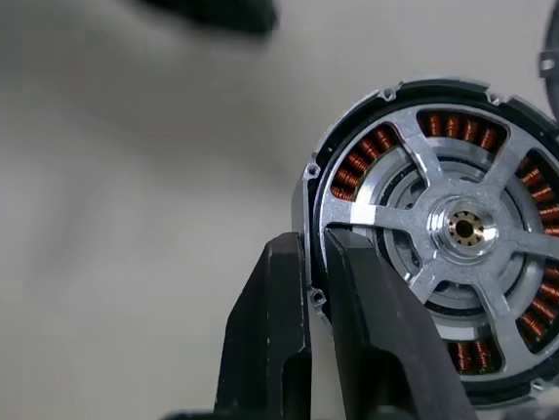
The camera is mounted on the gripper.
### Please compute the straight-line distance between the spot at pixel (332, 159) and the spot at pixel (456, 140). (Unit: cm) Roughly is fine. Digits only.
3

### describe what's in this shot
Black gripper fingers are at the edge of a round electric motor with exposed copper windings, over a plain pale grey surface.

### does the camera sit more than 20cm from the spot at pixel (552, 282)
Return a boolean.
false

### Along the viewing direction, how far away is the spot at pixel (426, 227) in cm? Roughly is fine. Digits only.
10

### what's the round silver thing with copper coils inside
an electric motor

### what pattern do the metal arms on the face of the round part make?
They radiate out from the center hub like wheel spokes.

